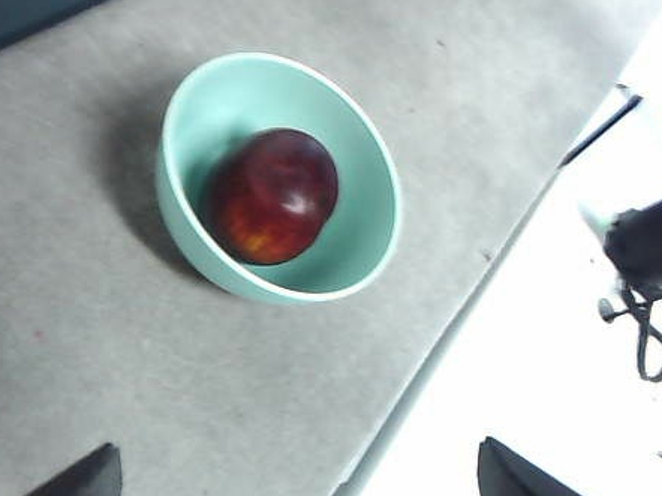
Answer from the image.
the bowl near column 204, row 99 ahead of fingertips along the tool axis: 22 centimeters
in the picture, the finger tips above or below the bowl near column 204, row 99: below
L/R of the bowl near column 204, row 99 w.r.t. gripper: left
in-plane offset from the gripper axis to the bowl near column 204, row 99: left by 5 centimeters, then up by 5 centimeters
